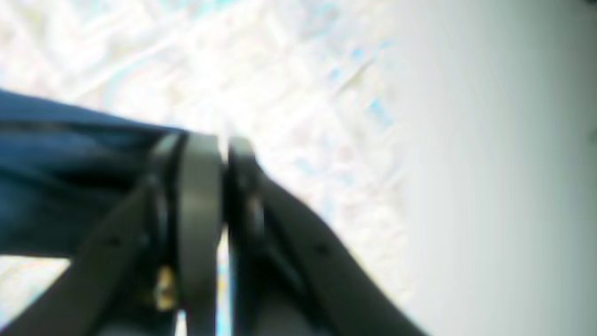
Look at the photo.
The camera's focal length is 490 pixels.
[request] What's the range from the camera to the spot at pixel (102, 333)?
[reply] Depth: 0.062 metres.
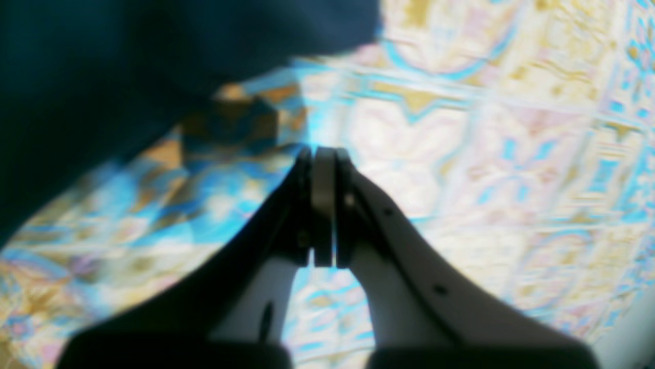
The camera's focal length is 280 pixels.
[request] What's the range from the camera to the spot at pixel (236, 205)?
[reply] Depth: 0.137 metres.
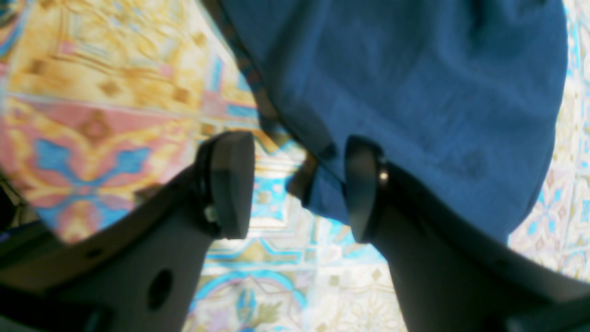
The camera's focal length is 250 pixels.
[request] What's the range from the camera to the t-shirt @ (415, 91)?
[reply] Depth: 0.173 metres.
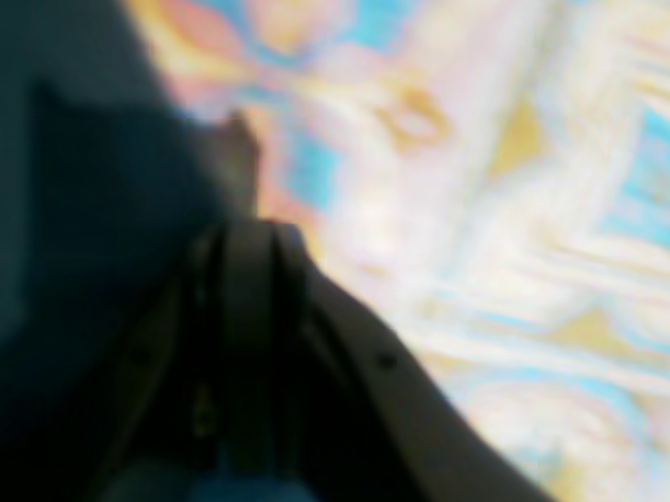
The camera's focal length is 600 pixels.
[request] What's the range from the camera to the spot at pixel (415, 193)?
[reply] Depth: 0.126 metres.
